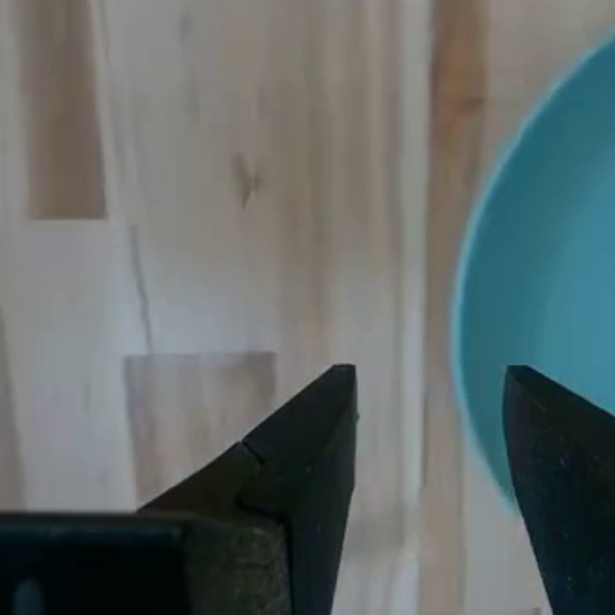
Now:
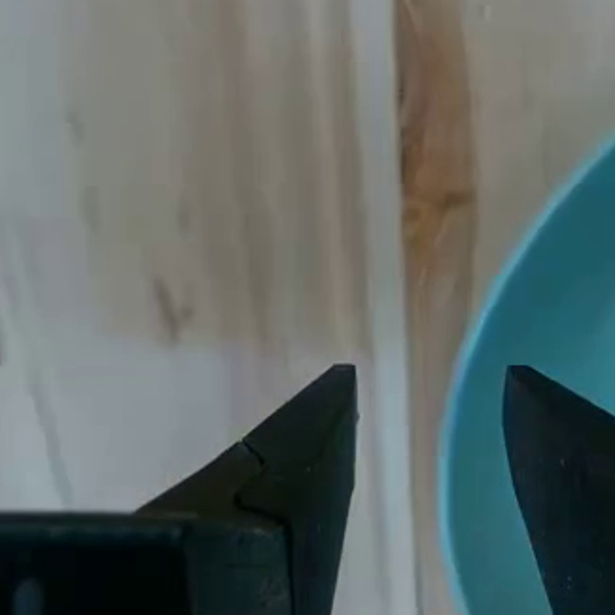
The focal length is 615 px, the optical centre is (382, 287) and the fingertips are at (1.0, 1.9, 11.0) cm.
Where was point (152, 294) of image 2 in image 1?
[232, 170]
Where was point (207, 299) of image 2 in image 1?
[275, 179]
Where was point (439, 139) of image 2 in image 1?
[460, 54]
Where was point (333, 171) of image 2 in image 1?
[380, 77]
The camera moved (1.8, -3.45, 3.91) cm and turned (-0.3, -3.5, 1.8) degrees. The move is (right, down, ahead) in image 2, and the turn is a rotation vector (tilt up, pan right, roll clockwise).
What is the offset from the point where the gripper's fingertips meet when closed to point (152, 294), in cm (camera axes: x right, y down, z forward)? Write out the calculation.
Match in image 1: (232, 170)
Lens distortion: small
Without the rotation = (232, 170) rotated by (0.3, 3.5, -1.8) degrees = (268, 172)
Shift in y = 172 - 294 = -122 px
Pixels from centre = 172 - 287 = -115 px
Depth = (focal length × move down - pixels from centre × move ahead) / shift = (615 × (-3.45) - (-115) × 3.91) / (-122) = (-2121.75 - (-449.65)) / (-122) = -1672.1 / (-122) = 13.7 cm
Right of the camera = (x - centre x) × depth / focal length = (152 - 382) × 13.7 / 615 = -5.1 cm
Down from the camera = (y - centre y) × depth / focal length = (294 - 287) × 13.7 / 615 = 0.2 cm
Offset = (right, down, depth) - fingertips = (-5.1, 0.2, 13.7) - (1.0, 1.9, 11.0) = (-6.1, -1.7, 2.7) cm
Between the fingers? no
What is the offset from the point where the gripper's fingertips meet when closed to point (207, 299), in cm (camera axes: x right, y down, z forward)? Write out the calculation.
Match in image 1: (275, 179)
Lens distortion: small
Without the rotation = (275, 179) rotated by (0.3, 3.5, -1.8) degrees = (310, 179)
Shift in y = 179 - 299 = -120 px
Pixels from centre = 179 - 287 = -108 px
Depth = (focal length × move down - pixels from centre × move ahead) / shift = (615 × (-3.45) - (-108) × 3.91) / (-120) = (-2121.75 - (-422.28)) / (-120) = -1699.47 / (-120) = 14.2 cm
Right of the camera = (x - centre x) × depth / focal length = (207 - 382) × 14.2 / 615 = -4.0 cm
Down from the camera = (y - centre y) × depth / focal length = (299 - 287) × 14.2 / 615 = 0.3 cm
Offset = (right, down, depth) - fingertips = (-4.0, 0.3, 14.2) - (1.0, 1.9, 11.0) = (-5.0, -1.6, 3.2) cm
Between the fingers? no
